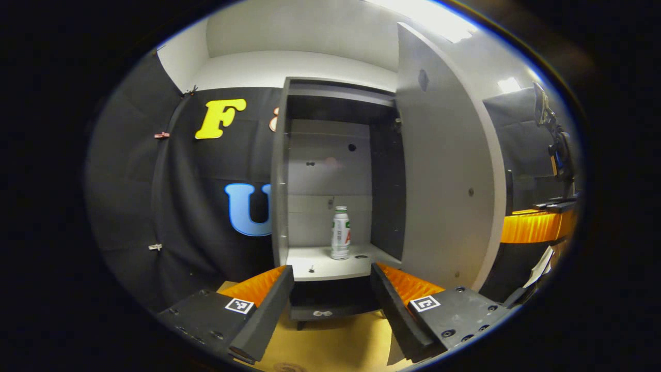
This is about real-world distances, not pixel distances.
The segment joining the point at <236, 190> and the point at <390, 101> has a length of 80 centimeters.
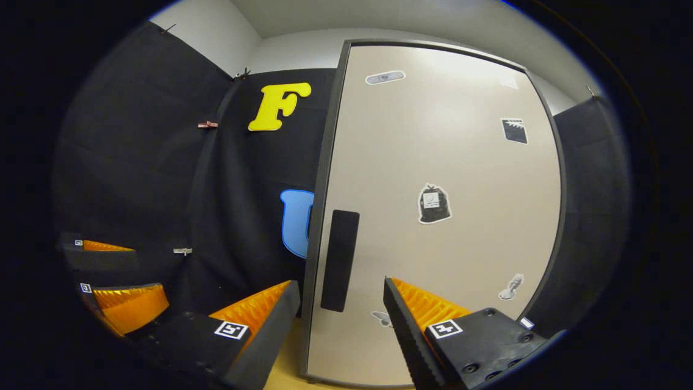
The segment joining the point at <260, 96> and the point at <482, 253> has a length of 113 centimeters.
